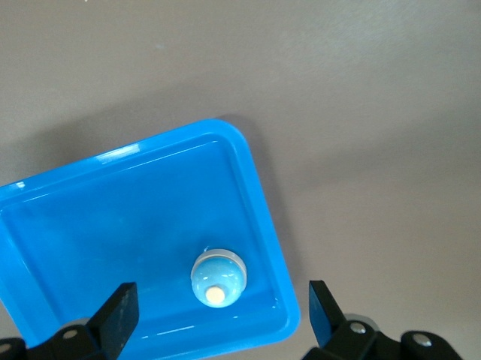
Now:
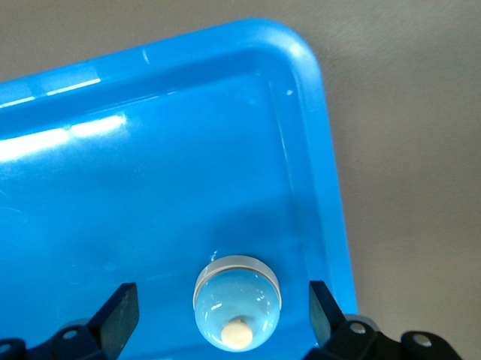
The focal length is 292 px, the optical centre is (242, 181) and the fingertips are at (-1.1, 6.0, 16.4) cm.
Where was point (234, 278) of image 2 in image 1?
[214, 262]
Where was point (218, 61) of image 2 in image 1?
[191, 141]
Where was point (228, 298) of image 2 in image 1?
[210, 274]
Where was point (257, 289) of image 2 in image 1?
[229, 269]
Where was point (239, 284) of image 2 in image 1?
[217, 266]
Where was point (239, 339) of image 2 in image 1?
[216, 297]
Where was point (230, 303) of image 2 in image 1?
[211, 276]
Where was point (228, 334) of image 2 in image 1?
[209, 294]
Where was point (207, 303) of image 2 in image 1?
[198, 277]
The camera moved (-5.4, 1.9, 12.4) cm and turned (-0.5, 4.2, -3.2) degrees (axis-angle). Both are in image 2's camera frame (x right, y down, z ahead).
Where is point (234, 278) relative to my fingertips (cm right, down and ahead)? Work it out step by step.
In image 1: (214, 262)
Lens distortion: small
Without the rotation = (214, 262) rotated by (0.5, -4.2, 3.2) degrees = (188, 258)
Parallax in x = 188 − 234 = -46 px
Pixels from centre = 188 − 242 = -54 px
Depth = (focal length × move right − pixels from centre × move ahead) ÷ parallax = (292 × (-5.4) − (-54) × 12.4) ÷ (-46) = (-1576.8 − (-669.6)) ÷ (-46) = -907.2 ÷ (-46) = 19.7 cm
Right of the camera = (x − centre x) × depth ÷ focal length = (234 − 242) × 19.7 ÷ 292 = -0.5 cm
Down from the camera = (y − centre y) × depth ÷ focal length = (278 − 181) × 19.7 ÷ 292 = 6.5 cm
From the fingertips = (right, down, depth) − fingertips = (-0.5, 6.5, 19.7) − (-1.1, 6.0, 16.4) = (0.6, 0.5, 3.3) cm
Between the fingers? no
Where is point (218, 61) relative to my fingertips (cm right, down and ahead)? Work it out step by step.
In image 1: (191, 141)
Lens distortion: small
Without the rotation = (191, 141) rotated by (0.5, -4.2, 3.2) degrees = (171, 134)
Parallax in y = 134 − 61 = 73 px
Pixels from centre = 134 − 181 = -47 px
Depth = (focal length × move down − pixels from centre × move ahead) ÷ parallax = (292 × 1.9 − (-47) × 12.4) ÷ 73 = (554.8 − (-582.8)) ÷ 73 = 1137.6 ÷ 73 = 15.6 cm
Right of the camera = (x − centre x) × depth ÷ focal length = (218 − 242) × 15.6 ÷ 292 = -1.3 cm
Down from the camera = (y − centre y) × depth ÷ focal length = (61 − 181) × 15.6 ÷ 292 = -6.4 cm
From the fingertips = (right, down, depth) − fingertips = (-1.3, -6.4, 15.6) − (-1.1, 6.0, 16.4) = (-0.2, -12.4, -0.8) cm
Between the fingers? no
